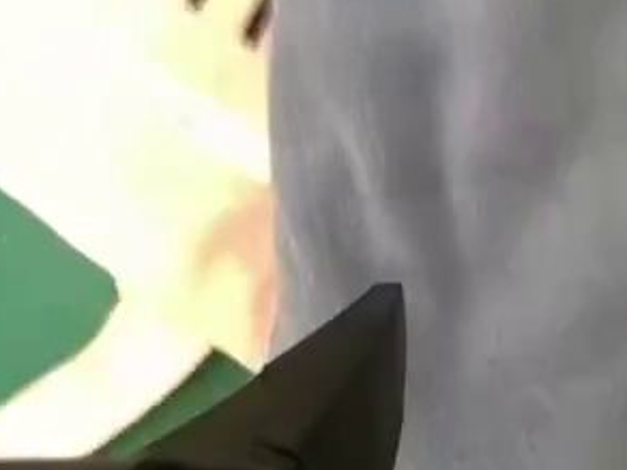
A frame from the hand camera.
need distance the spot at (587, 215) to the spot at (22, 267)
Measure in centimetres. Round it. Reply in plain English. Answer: Straight-line distance, the spot at (587, 215) to the spot at (22, 267): 16 cm.
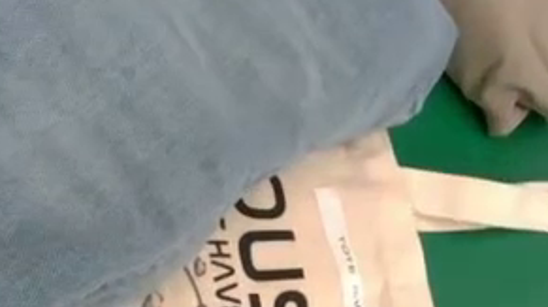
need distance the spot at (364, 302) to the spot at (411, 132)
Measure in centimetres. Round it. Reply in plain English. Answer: Straight-line distance, the spot at (364, 302) to the spot at (411, 132): 12 cm.
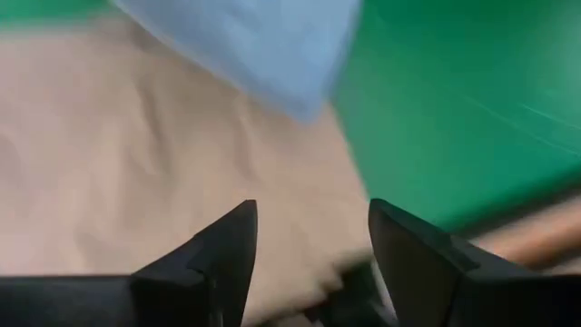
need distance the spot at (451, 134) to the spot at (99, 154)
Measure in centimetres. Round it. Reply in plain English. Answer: Straight-line distance, the spot at (451, 134) to the spot at (99, 154): 29 cm.
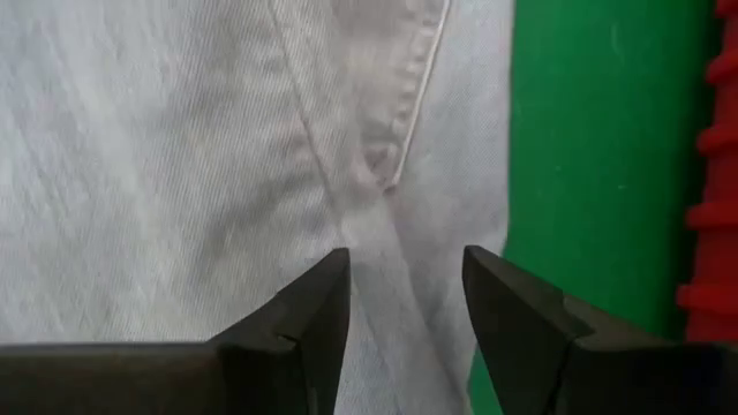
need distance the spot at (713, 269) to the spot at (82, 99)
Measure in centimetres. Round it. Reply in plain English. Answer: Straight-line distance, the spot at (713, 269) to the spot at (82, 99): 23 cm.
